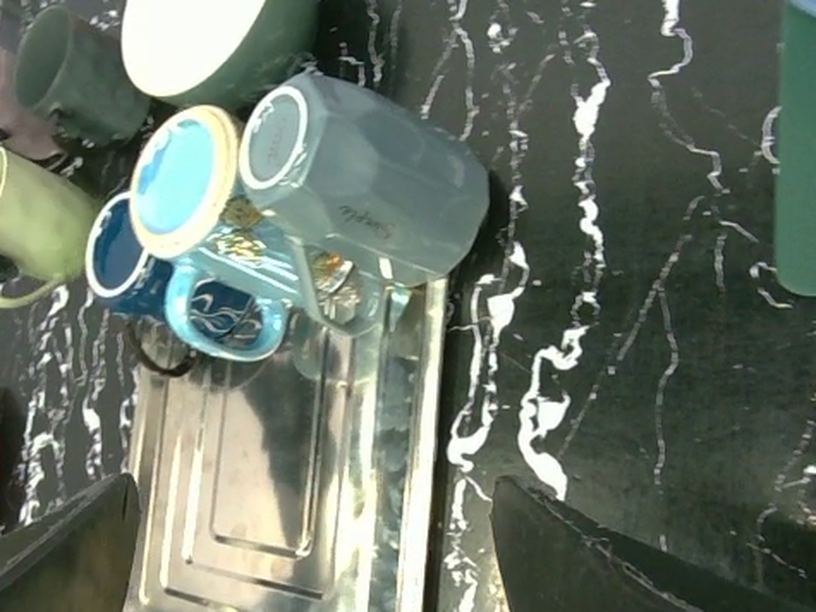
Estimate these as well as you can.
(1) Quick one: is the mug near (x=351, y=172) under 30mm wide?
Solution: No
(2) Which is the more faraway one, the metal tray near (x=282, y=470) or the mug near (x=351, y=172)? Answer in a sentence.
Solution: Comparing how far the metal tray near (x=282, y=470) and the mug near (x=351, y=172) are from the camera, the farther is the metal tray.
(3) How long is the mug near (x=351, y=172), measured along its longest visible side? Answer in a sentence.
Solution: Physically, the mug near (x=351, y=172) is about 126mm in length.
